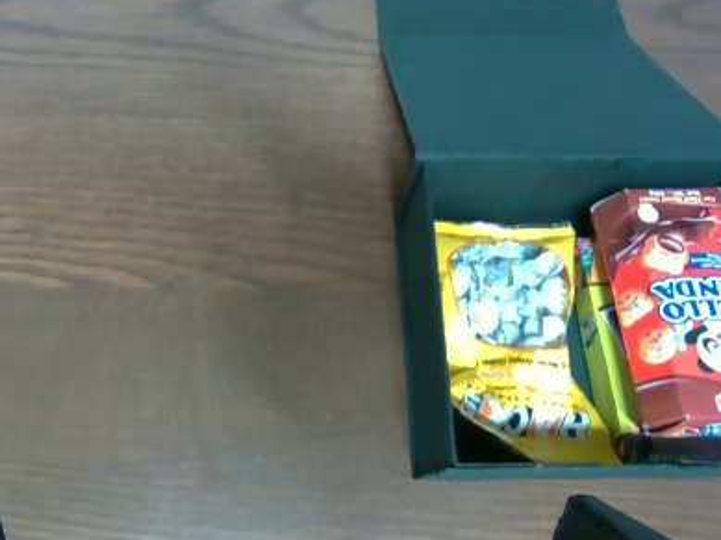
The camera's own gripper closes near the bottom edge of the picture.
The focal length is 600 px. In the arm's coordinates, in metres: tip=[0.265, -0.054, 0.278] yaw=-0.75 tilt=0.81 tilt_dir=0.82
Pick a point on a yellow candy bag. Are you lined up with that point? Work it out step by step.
Yellow candy bag: at (508, 266)
Going straight down, the gripper lands at: (271, 533)
Error right in the image ≈ 0.150 m
Error up in the image ≈ 0.160 m
Image right, in the arm's axes = (cos(yaw), sin(yaw)) = (cos(-0.75), sin(-0.75)) = (0.732, -0.682)
Image up, in the arm's axes = (-sin(yaw), cos(yaw)) = (0.682, 0.732)
Move = error right * image right + error up * image up = 0.150 * (0.732, -0.682) + 0.160 * (0.682, 0.732) = (0.219, 0.015) m
New position = tip + move = (0.265, -0.054) + (0.219, 0.015) = (0.484, -0.039) m
Length of the move = sqrt(0.219^2 + 0.015^2) = 0.220 m
Lined up (within 0.02 m)? 0.220 >= 0.02, so no
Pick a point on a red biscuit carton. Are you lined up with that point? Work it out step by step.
Red biscuit carton: at (705, 366)
Going straight down, the gripper lands at: (271, 533)
Error right in the image ≈ 0.227 m
Error up in the image ≈ 0.083 m
Image right, in the arm's axes = (cos(yaw), sin(yaw)) = (cos(-0.75), sin(-0.75)) = (0.732, -0.682)
Image up, in the arm's axes = (-sin(yaw), cos(yaw)) = (0.682, 0.732)
Move = error right * image right + error up * image up = 0.227 * (0.732, -0.682) + 0.083 * (0.682, 0.732) = (0.223, -0.094) m
New position = tip + move = (0.265, -0.054) + (0.223, -0.094) = (0.488, -0.148) m
Length of the move = sqrt(0.223^2 + (-0.094)^2) = 0.242 m
Lined up (within 0.02 m)? 0.242 >= 0.02, so no
